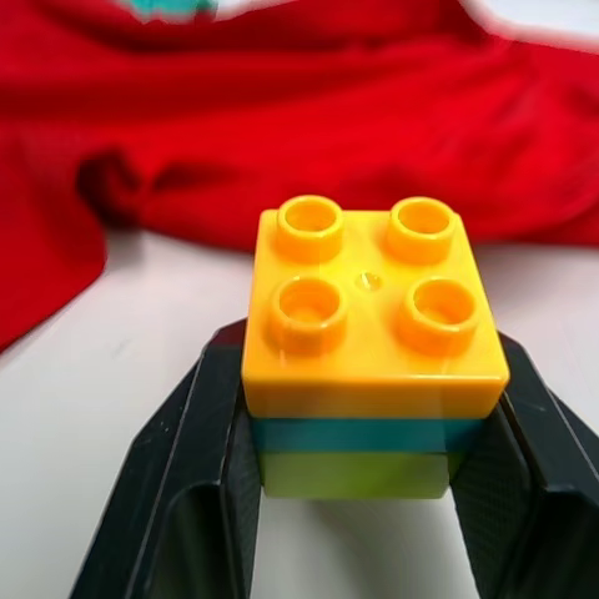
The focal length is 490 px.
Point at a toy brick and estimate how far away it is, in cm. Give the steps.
Location: (370, 338)
Edges: (250, 306), (488, 306)
Span in pixels = 488 - 250 = 238 px
Actual span ≈ 3.3 cm
Distance from the camera = focal length · actual span / span in pixels = 490 · 3.3 / 238 = 6.8 cm
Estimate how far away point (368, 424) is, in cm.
6.6
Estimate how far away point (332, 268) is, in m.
0.073
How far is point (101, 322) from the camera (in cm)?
14.0
